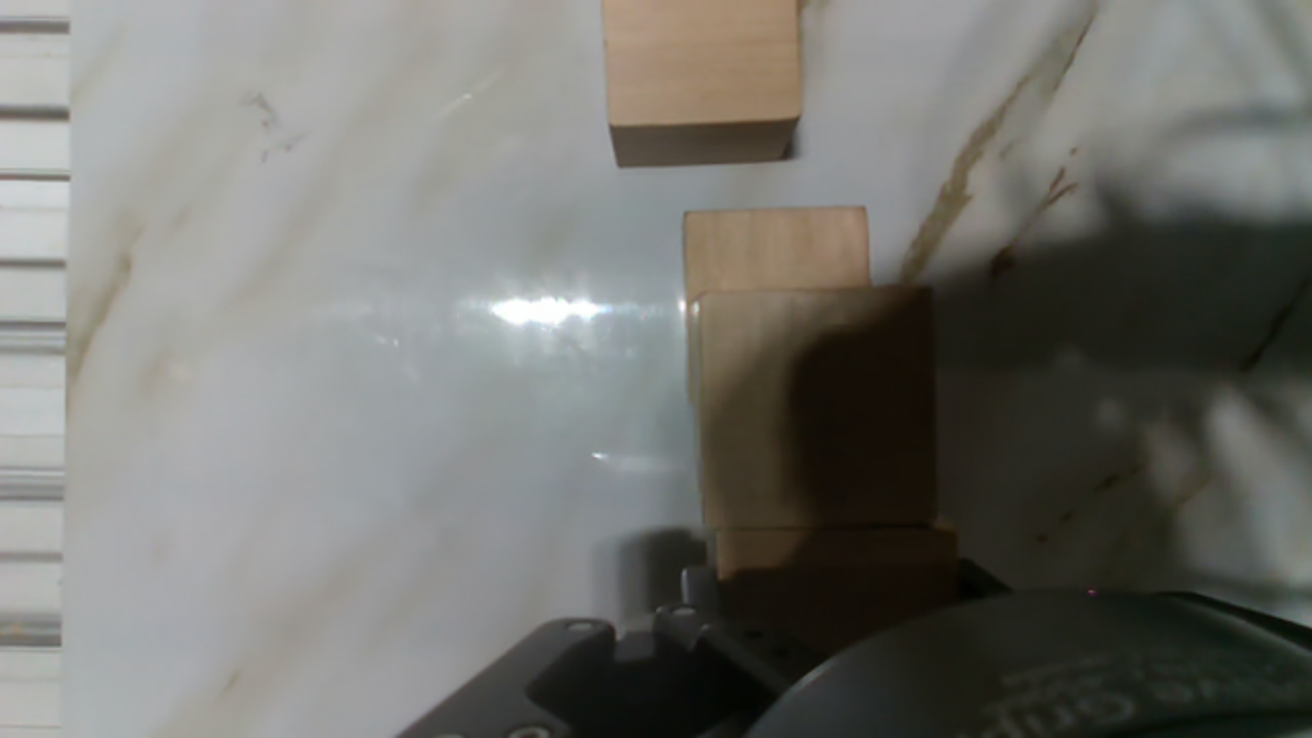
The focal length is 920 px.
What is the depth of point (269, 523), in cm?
28.6
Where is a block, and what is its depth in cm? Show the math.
Position in the image: (704, 54)
Edge pixels: (607, 83), (800, 83)
Apparent size = 800 - 607 = 193 px
Actual size: about 5.0 cm
Distance = focal length * actual size / apparent size = 920 * 5.0 / 193 = 23.8 cm
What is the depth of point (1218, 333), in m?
0.289
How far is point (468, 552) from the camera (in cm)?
28.7
